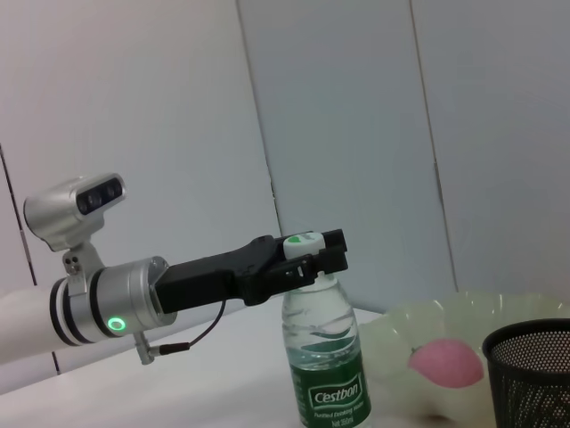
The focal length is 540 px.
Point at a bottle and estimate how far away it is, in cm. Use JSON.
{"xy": [319, 321], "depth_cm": 41.8}
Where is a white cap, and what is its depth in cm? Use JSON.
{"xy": [297, 245], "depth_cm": 42.4}
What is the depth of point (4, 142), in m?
0.740
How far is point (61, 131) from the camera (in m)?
0.776
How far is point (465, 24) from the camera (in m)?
0.549
